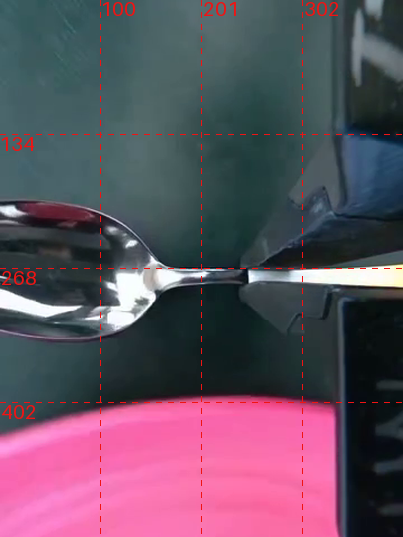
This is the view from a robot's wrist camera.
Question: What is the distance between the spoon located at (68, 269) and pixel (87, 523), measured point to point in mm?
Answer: Around 75 mm, point to point.

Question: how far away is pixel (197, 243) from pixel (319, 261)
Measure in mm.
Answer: Roughly 39 mm in a straight line.

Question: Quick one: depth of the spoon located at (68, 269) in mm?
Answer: It's about 93 mm away.

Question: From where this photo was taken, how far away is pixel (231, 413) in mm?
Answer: Maybe 107 mm.

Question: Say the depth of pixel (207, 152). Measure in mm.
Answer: Roughly 119 mm.

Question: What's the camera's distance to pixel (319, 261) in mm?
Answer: About 91 mm.

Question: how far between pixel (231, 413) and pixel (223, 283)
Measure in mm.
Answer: Somewhere around 39 mm.

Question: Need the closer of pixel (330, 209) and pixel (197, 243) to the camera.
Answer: That would be pixel (330, 209).

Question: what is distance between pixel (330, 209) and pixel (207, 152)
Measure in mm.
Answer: Roughly 66 mm in a straight line.

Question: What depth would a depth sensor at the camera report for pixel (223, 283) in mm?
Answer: I'd say 107 mm.

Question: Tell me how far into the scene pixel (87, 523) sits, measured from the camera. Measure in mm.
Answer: Roughly 101 mm from the viewpoint.

